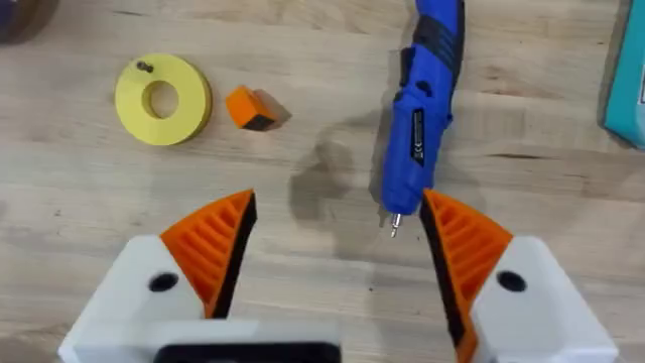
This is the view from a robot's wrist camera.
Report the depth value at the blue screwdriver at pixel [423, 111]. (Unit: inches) 12.9 in or so.
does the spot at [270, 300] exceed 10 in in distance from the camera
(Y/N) Y
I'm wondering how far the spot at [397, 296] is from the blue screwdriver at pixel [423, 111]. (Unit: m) approx 0.194 m
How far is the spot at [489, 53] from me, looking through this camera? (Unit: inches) That's 14.2 in.
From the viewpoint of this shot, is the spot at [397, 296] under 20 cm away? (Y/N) N
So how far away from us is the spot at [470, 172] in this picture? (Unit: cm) Roughly 37.2 cm.
